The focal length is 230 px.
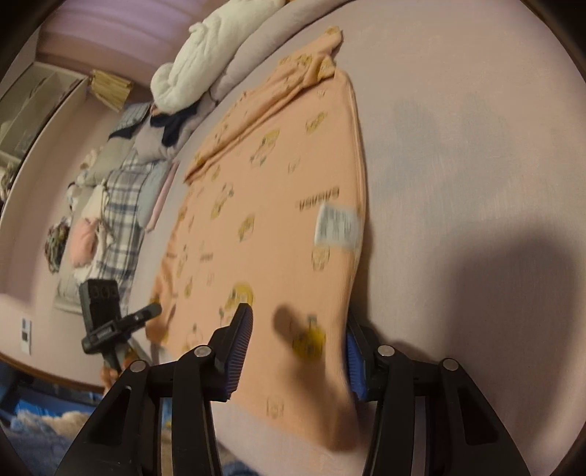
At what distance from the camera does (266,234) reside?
162 mm

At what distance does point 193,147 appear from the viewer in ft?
1.86

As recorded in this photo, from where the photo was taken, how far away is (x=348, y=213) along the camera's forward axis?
0.12 metres

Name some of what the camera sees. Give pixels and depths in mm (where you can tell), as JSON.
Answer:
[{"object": "garment", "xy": [278, 204], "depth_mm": 165}, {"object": "white care label", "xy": [337, 227]}]

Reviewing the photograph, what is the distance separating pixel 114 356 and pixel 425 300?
0.35 meters

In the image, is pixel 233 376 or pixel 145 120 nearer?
pixel 233 376

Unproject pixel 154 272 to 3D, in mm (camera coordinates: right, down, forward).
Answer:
(-321, 51, 448)

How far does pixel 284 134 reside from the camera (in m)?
0.20

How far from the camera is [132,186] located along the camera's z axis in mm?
790

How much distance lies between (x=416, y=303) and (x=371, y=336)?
1.02 inches

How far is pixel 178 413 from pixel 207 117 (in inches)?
31.18

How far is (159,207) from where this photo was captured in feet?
2.06

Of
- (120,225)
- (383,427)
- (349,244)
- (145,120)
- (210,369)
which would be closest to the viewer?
(383,427)

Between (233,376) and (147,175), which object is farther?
(147,175)

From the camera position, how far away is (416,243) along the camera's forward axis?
0.10m

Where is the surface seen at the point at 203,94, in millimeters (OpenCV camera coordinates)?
(-295, -508, 560)

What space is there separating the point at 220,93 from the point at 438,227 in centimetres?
71.4

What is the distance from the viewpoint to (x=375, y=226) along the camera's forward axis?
11.4cm
